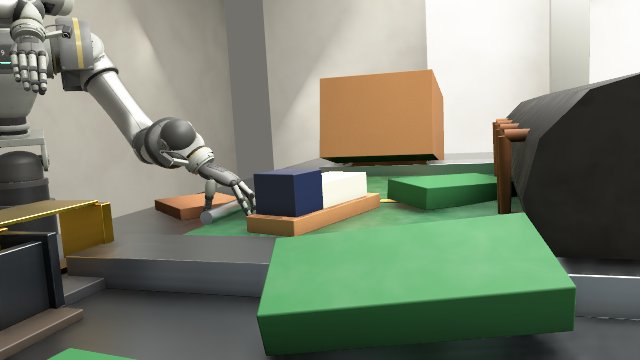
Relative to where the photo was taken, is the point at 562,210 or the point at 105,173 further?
the point at 105,173

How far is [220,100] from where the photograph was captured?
3718 mm

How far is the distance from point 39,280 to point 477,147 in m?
2.33

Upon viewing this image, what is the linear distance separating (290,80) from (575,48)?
1.94 meters

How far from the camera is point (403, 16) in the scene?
332.0 centimetres

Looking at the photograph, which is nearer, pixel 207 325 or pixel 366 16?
pixel 207 325

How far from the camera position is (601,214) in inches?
20.86

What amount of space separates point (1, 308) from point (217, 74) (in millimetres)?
3317

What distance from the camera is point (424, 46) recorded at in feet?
10.84

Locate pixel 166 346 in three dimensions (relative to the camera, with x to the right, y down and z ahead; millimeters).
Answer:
(-144, 156, 482)

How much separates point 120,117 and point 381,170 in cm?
79.1

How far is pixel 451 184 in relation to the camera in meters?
1.06

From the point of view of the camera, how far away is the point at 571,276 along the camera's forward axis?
491mm

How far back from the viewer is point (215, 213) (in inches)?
40.32

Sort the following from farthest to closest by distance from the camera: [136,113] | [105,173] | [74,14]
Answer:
[105,173] > [74,14] > [136,113]

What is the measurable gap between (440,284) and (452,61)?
232.3 centimetres

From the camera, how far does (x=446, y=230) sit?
51.1 cm

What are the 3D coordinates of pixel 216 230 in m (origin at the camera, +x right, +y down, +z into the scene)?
(-0.194, 0.094, 0.959)

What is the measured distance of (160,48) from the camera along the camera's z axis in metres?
3.04

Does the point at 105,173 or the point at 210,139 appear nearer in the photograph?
the point at 105,173

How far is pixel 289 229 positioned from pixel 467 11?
2048 mm

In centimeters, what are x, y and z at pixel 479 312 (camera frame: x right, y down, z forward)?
(13.0, 10.8, 41.8)

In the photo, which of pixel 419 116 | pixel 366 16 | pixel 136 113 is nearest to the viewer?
pixel 136 113
